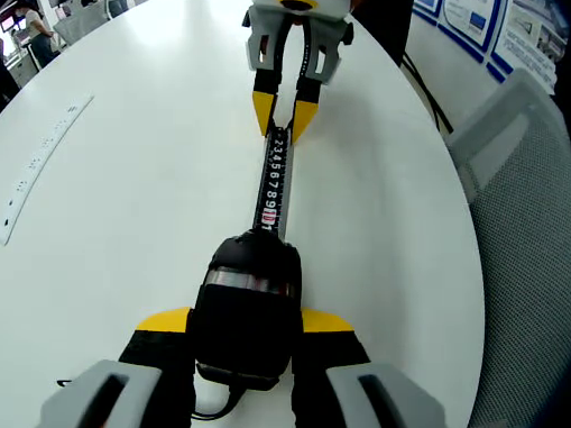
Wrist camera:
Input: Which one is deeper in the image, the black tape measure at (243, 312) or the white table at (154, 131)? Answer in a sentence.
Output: Between the white table at (154, 131) and the black tape measure at (243, 312), the object deeper in the scene is the white table.
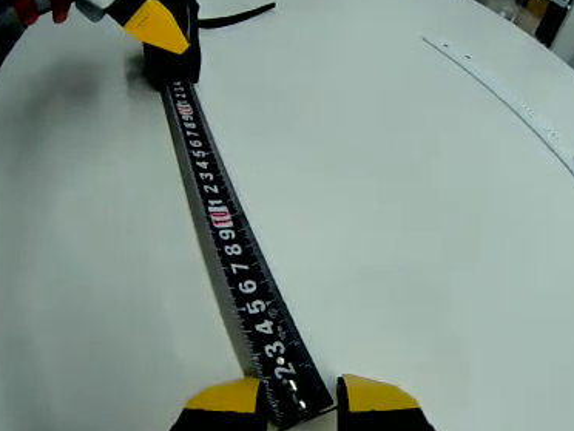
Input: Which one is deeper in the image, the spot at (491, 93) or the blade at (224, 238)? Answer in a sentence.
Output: Between the blade at (224, 238) and the spot at (491, 93), the object deeper in the scene is the spot at (491, 93).
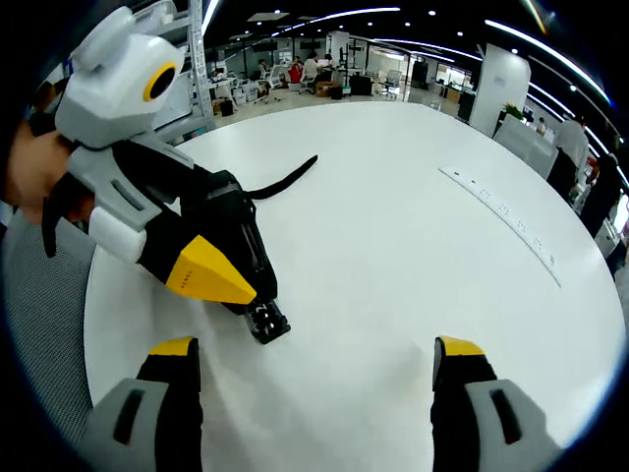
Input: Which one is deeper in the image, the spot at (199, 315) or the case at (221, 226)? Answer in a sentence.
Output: Between the case at (221, 226) and the spot at (199, 315), the object deeper in the scene is the spot at (199, 315).
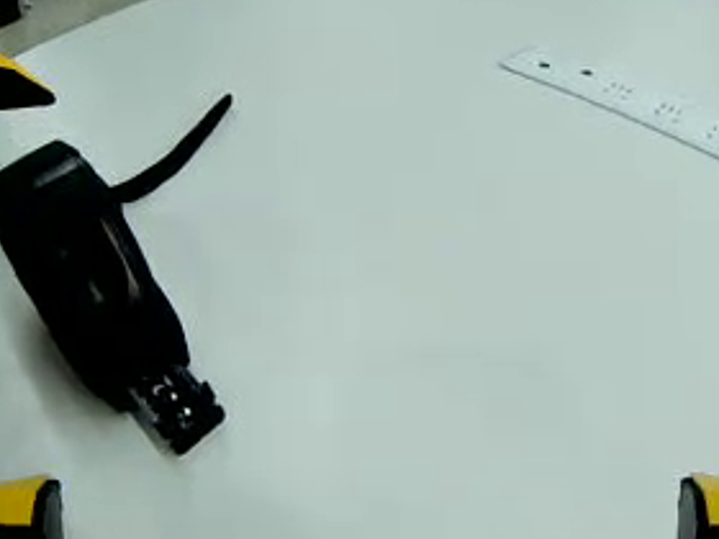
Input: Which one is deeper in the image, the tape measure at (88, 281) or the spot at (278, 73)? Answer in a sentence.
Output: Between the spot at (278, 73) and the tape measure at (88, 281), the object deeper in the scene is the spot at (278, 73).
